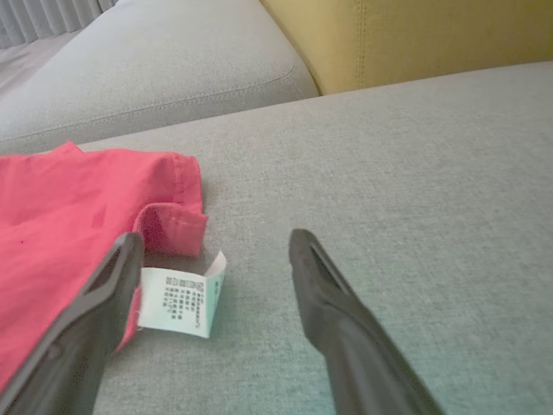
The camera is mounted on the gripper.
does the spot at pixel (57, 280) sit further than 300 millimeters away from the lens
no
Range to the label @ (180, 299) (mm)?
approx. 148 millimeters
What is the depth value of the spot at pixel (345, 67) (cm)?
approx. 49.4 centimeters
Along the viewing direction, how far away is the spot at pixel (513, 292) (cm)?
approx. 16.2 centimeters
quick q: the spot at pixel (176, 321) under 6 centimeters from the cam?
no
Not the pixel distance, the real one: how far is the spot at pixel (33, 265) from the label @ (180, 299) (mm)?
approx. 86 millimeters
